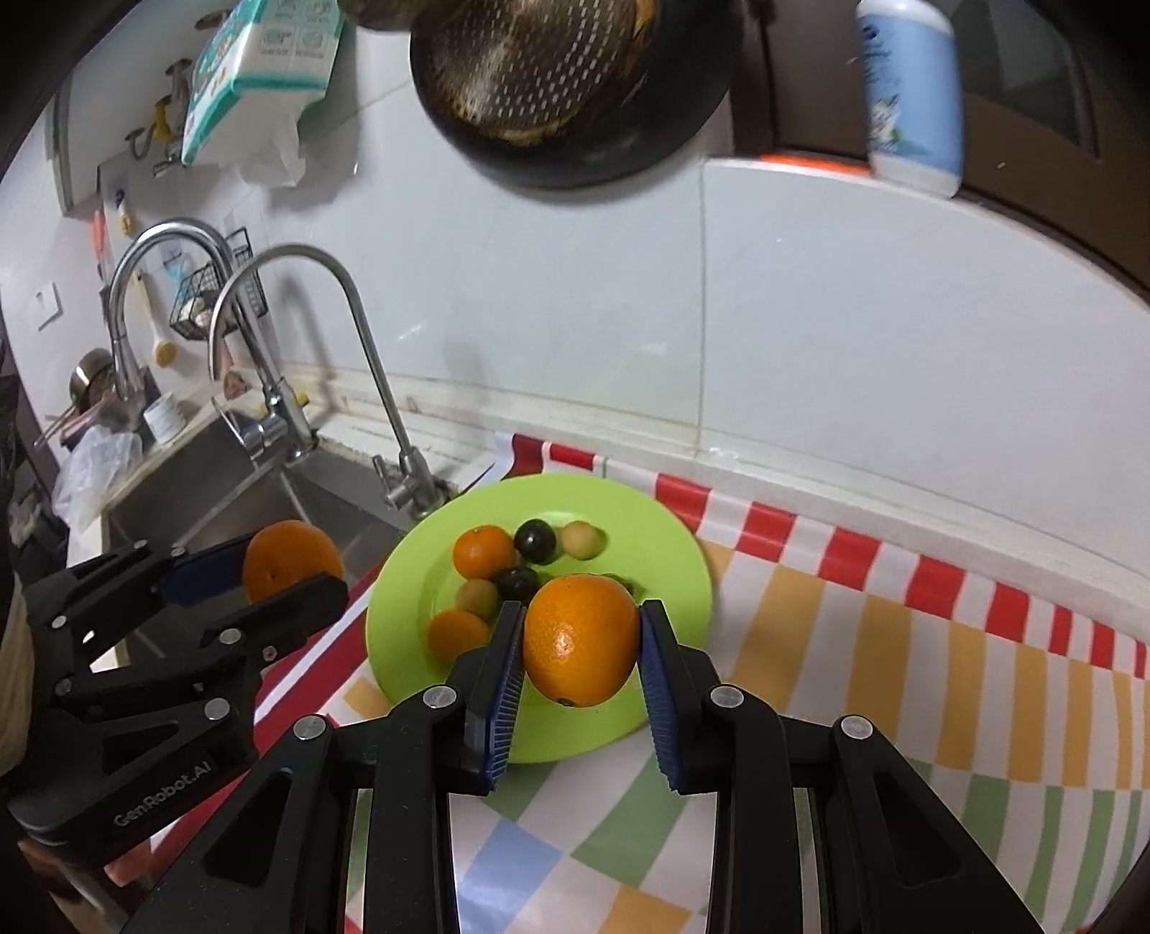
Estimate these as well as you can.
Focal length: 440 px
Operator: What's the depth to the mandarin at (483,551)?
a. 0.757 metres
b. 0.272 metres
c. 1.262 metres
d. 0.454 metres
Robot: b. 0.272 metres
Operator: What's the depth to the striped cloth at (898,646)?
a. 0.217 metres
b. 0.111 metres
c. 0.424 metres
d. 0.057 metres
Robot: a. 0.217 metres
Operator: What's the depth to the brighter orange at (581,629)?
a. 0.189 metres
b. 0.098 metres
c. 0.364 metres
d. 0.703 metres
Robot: b. 0.098 metres
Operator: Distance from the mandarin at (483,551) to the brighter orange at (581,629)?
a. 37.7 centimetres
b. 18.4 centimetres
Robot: b. 18.4 centimetres
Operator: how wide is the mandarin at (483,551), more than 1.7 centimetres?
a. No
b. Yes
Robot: b. Yes
